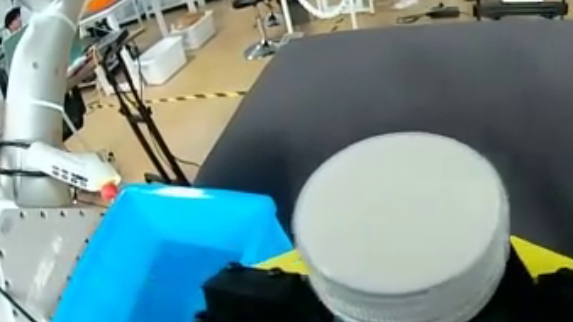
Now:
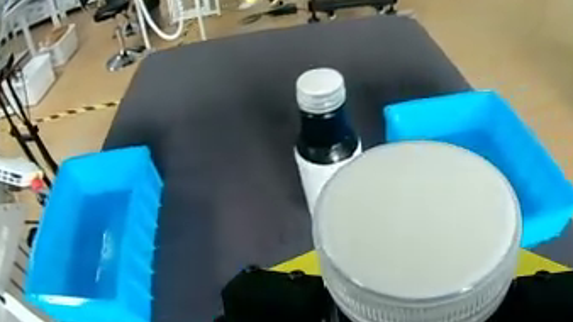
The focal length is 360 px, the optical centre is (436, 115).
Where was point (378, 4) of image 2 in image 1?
[548, 13]
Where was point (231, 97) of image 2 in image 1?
[421, 110]
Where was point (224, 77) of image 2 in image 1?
[407, 77]
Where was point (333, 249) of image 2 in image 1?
on the gripper
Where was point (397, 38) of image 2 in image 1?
out of view
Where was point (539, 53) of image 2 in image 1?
out of view
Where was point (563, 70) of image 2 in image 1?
out of view
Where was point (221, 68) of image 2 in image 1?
[400, 65]
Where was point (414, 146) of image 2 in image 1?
moved
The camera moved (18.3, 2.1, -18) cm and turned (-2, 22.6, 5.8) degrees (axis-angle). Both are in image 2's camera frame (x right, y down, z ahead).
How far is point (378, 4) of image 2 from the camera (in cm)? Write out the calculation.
In image 1: (548, 13)
Lens distortion: too large to triangulate
Depth by eye: about 260.1 cm
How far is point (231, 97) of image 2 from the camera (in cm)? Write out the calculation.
In image 1: (421, 110)
Lens distortion: too large to triangulate
Depth by eye: about 55.9 cm
